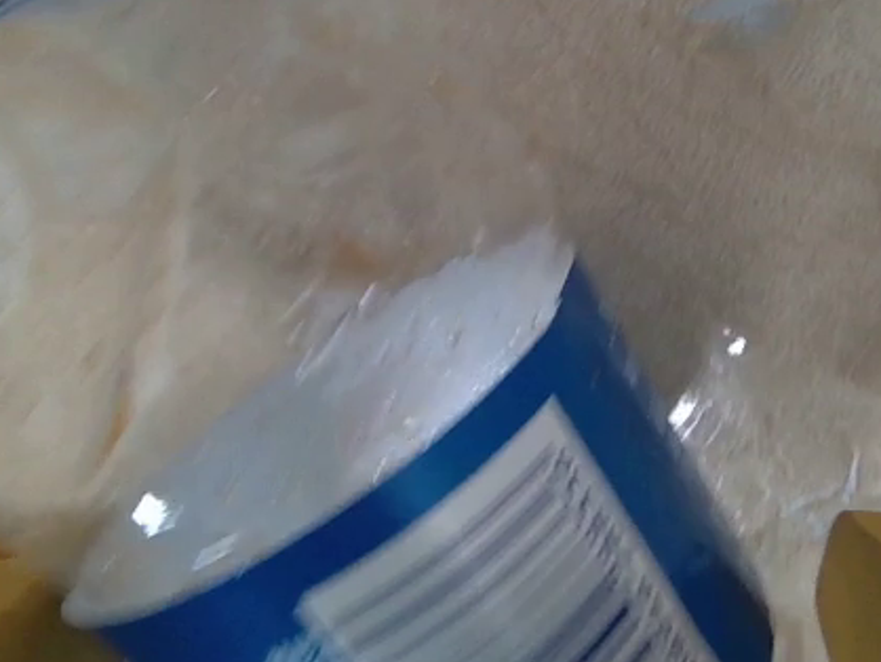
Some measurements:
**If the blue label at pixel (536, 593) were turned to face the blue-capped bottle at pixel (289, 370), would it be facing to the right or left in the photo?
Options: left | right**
left

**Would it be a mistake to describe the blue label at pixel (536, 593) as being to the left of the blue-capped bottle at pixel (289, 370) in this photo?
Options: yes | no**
yes

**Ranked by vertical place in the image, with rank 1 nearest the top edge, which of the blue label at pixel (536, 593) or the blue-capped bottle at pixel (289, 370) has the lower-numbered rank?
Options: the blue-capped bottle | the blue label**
the blue-capped bottle

